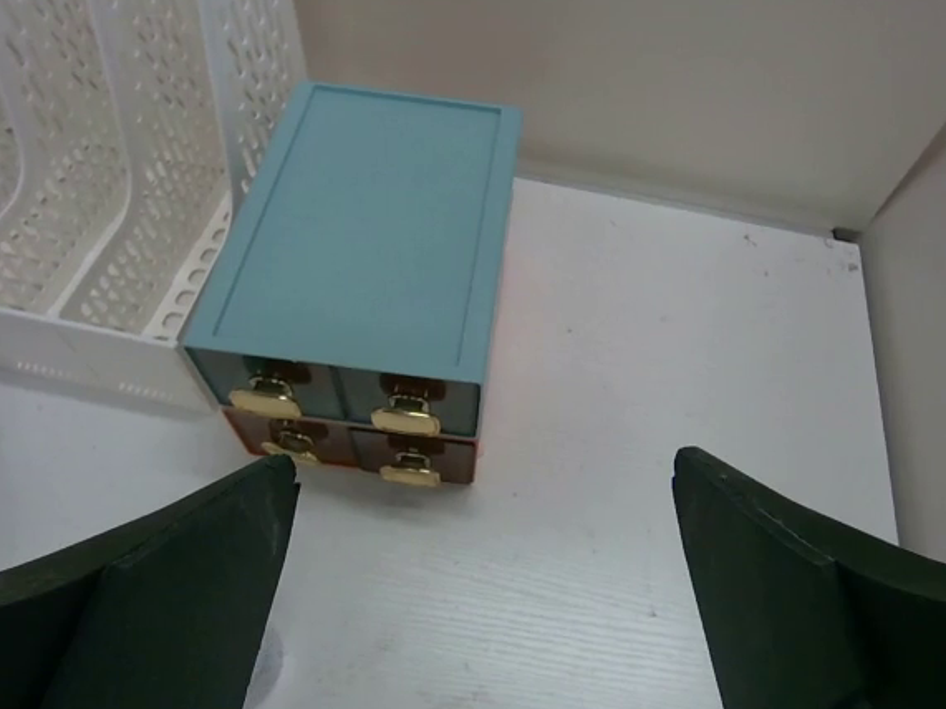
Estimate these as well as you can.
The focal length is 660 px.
The sideways correction needed to align the end effector with the drawer box @ x=347, y=308 is 0.084 m to the left.
Depth-wise, along the approach, the drawer box @ x=347, y=308 lies in front of the fingers by 0.186 m.
